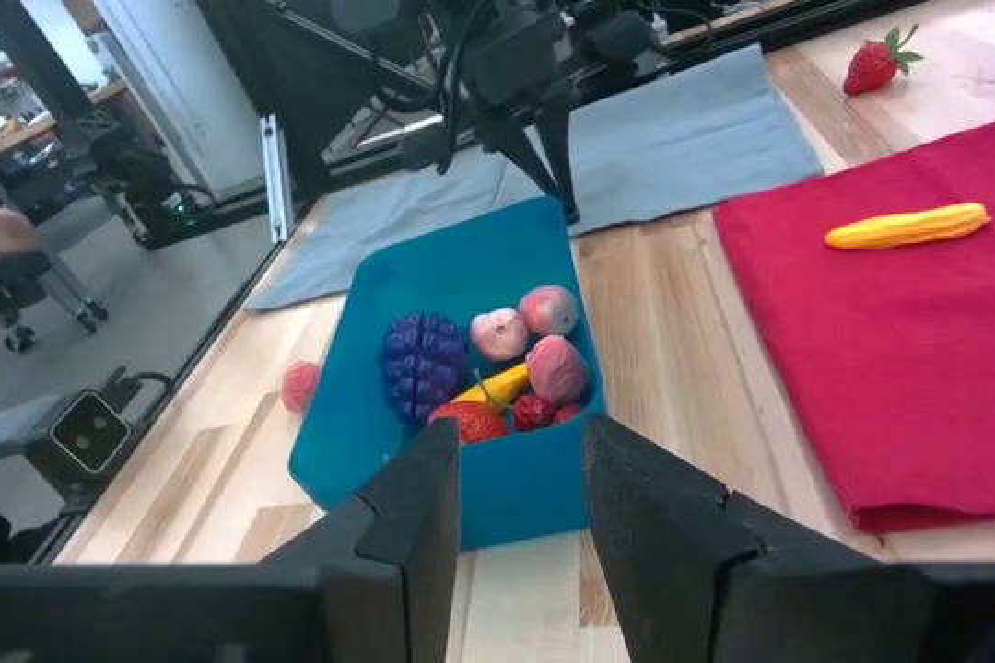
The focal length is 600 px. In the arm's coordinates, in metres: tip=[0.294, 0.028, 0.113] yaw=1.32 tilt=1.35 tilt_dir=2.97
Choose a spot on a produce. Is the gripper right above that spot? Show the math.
Produce: at (890, 231)
Going straight down, the gripper lands: below the image
Offset right in the image ≈ 0.176 m
Offset up in the image ≈ 0.194 m
Image right, in the arm's axes = (cos(yaw), sin(yaw)) = (cos(1.32), sin(1.32)) = (0.248, 0.969)
Image up, in the arm's axes = (-sin(yaw), cos(yaw)) = (-0.969, 0.248)
Move = offset right · image right + offset up · image up = 0.176 · (0.248, 0.969) + 0.194 · (-0.969, 0.248) = (-0.144, 0.219) m
Goal = tip + move = (0.294, 0.028) + (-0.144, 0.219) = (0.150, 0.247) m
Length of the move = √((-0.144)² + 0.219²) = 0.262 m
Lined up (within 0.02 m)? 0.262 ≥ 0.02, so no
